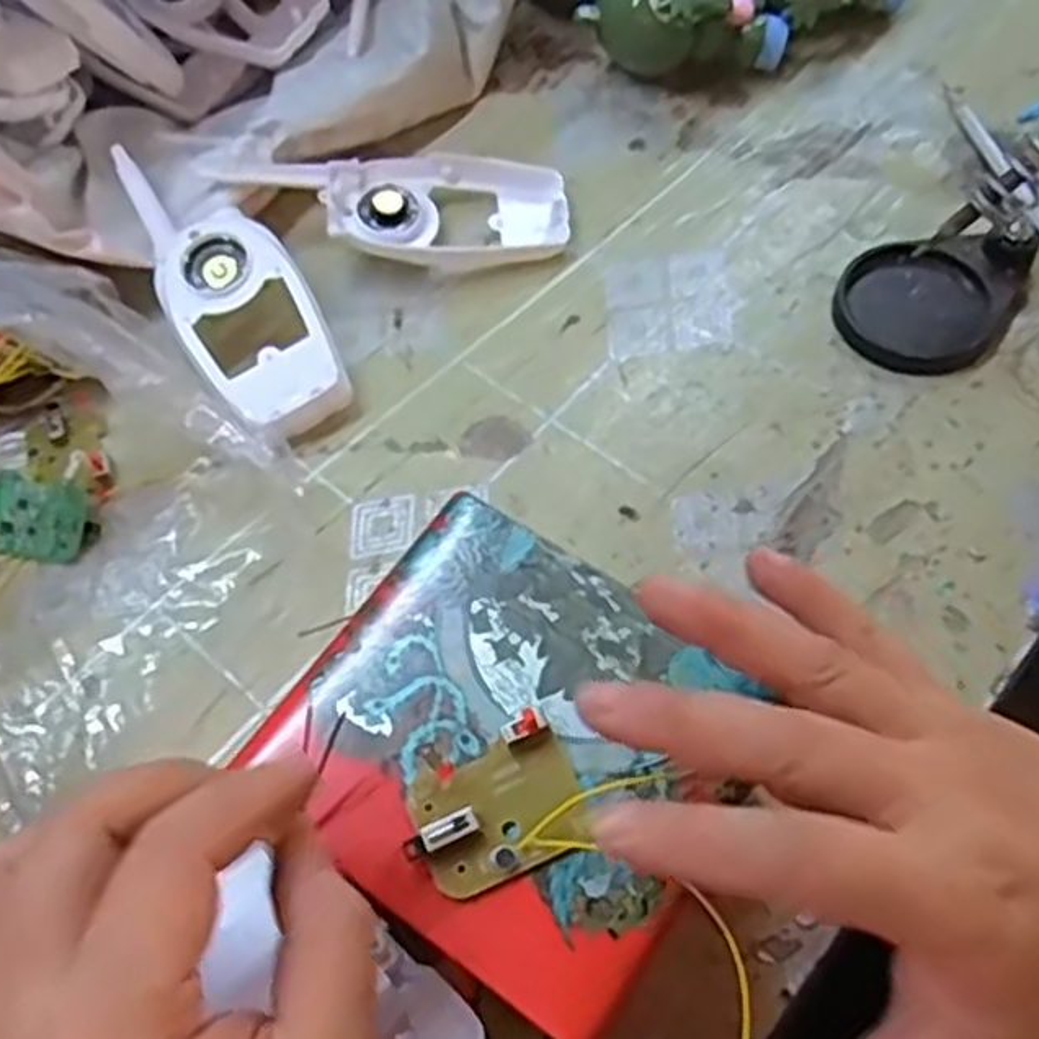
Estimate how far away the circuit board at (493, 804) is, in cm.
25.9
